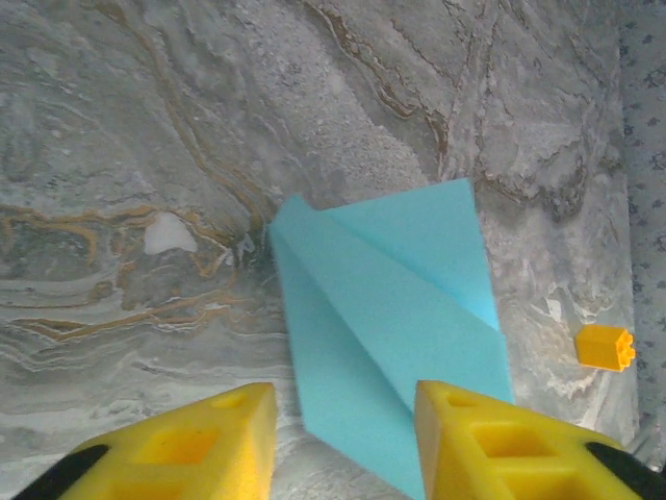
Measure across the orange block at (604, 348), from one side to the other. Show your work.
Actual size ≈ 4.3 cm
Edges: (603, 369), (607, 326)
Size in the image = √((607 − 603)² + (369 − 326)²) = 43 px
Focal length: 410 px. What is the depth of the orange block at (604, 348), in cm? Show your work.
Distance = focal length × actual size / size in the image = 410 × 4.3 / 43 = 41.0 cm
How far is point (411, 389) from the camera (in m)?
0.176
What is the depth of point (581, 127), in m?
0.445
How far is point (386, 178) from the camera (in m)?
0.255
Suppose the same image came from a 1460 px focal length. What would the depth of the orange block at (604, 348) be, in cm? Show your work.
Distance = focal length × actual size / size in the image = 1460 × 4.3 / 43 = 146.0 cm
